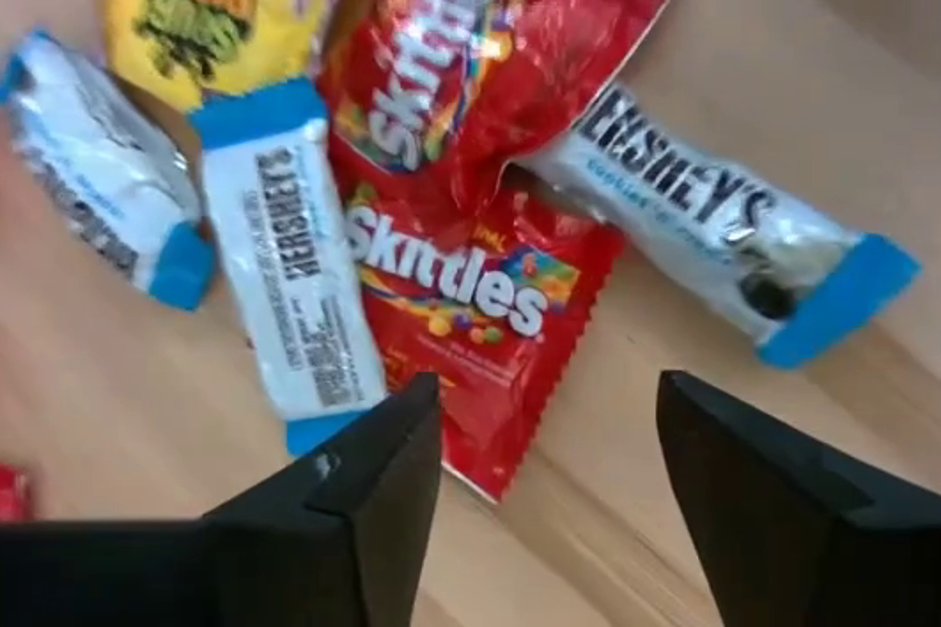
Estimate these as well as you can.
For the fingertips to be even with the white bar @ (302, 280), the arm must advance 3.6 cm.
